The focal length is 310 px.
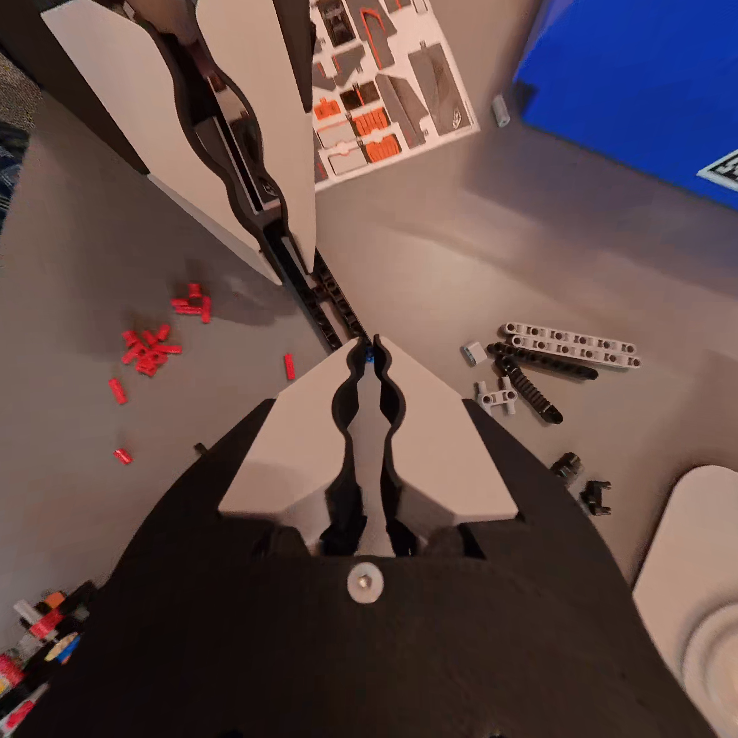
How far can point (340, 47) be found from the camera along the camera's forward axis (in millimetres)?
203

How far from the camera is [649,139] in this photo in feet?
0.616

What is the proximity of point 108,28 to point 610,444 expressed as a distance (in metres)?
0.304

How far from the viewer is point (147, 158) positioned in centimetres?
11.2

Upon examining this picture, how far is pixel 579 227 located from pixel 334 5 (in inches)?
8.55

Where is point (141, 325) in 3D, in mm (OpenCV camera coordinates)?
(-142, -27, 193)

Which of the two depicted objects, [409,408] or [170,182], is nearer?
[409,408]

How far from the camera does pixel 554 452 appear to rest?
0.669 ft

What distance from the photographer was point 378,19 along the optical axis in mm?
204

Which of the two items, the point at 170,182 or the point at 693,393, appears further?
the point at 693,393

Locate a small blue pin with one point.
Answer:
(369, 354)

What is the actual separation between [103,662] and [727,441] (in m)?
0.326

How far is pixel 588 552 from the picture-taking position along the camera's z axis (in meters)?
0.057

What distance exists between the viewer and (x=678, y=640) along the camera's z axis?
20.0cm

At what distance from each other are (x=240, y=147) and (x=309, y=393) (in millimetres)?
193

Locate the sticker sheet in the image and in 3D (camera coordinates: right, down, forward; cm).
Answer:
[383, 92], at (1.0, -18.3, 20.5)

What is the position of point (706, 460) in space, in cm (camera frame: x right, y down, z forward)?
(22.7, 6.2, 20.9)

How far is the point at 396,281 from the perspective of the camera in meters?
0.203

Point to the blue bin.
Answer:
(639, 88)
